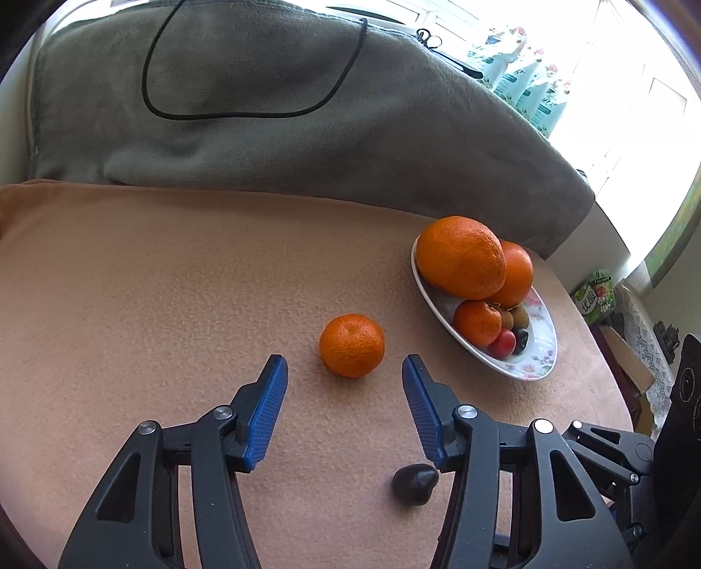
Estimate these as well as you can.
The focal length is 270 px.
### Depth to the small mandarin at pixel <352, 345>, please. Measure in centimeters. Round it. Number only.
14

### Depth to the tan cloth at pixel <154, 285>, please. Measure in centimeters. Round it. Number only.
15

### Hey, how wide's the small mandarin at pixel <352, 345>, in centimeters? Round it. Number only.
4

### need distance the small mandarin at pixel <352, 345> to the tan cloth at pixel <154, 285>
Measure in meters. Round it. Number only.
0.13

